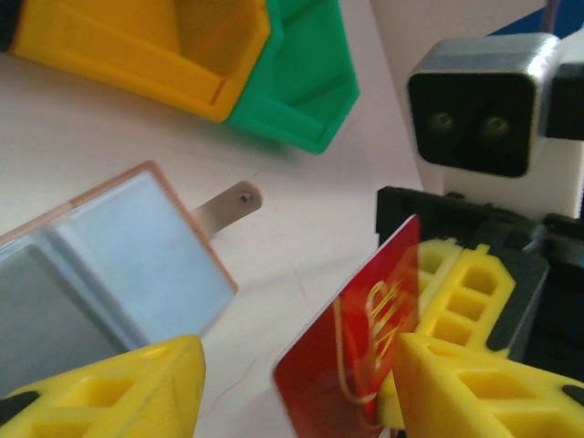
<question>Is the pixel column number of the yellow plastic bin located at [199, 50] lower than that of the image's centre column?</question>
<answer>yes</answer>
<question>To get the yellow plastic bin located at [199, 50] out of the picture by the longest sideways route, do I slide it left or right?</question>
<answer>right</answer>
